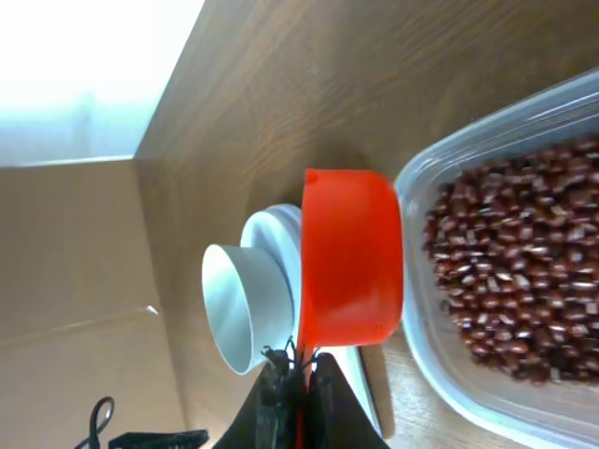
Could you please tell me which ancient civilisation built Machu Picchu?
The Inca civilisation.

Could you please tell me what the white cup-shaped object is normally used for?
A cup like that is normally used for holding drinks or other contents.

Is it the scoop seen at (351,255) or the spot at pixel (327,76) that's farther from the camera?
The spot at pixel (327,76) is further away.

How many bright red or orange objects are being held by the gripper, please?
Just one.

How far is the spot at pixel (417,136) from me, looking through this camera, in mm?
Roughly 261 millimetres from the viewpoint.

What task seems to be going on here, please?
Scooping beans from a container, it seems.

